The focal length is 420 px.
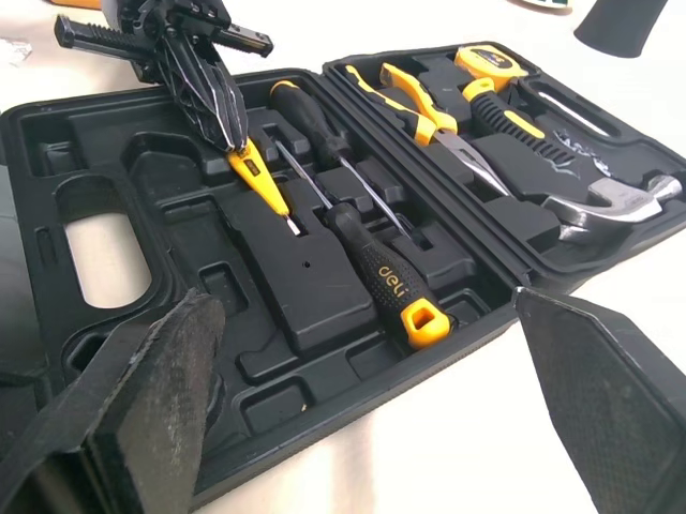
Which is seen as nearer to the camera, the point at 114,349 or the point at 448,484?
the point at 114,349

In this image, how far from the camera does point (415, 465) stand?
0.16 metres

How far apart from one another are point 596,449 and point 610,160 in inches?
10.49

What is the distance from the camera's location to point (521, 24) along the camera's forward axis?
512 millimetres

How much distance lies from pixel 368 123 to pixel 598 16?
41.0 cm

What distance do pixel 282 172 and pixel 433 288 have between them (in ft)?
0.36

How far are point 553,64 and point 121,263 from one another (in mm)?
459

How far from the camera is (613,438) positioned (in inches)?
2.62

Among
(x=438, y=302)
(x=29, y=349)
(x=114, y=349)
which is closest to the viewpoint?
(x=114, y=349)

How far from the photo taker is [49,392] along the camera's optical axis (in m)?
0.13

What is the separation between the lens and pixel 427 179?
9.30 inches

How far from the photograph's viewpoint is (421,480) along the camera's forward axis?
0.507 ft

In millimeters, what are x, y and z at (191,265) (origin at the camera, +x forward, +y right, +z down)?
(196, -71, 2)

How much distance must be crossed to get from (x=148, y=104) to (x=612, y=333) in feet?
0.88

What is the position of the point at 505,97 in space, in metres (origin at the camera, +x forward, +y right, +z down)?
(0.327, 0.126, -0.127)

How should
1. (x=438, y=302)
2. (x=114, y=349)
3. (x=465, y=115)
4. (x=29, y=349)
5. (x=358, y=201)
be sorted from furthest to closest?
(x=465, y=115)
(x=358, y=201)
(x=438, y=302)
(x=29, y=349)
(x=114, y=349)

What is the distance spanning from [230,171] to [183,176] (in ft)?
0.09

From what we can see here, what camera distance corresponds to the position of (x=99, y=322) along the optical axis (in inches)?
5.92

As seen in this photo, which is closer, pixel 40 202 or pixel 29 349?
pixel 29 349

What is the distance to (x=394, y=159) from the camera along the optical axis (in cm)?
24.4

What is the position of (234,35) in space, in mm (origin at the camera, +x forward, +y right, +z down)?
(249, -66, -134)

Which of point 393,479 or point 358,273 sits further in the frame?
point 358,273

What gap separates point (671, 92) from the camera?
1.409 feet
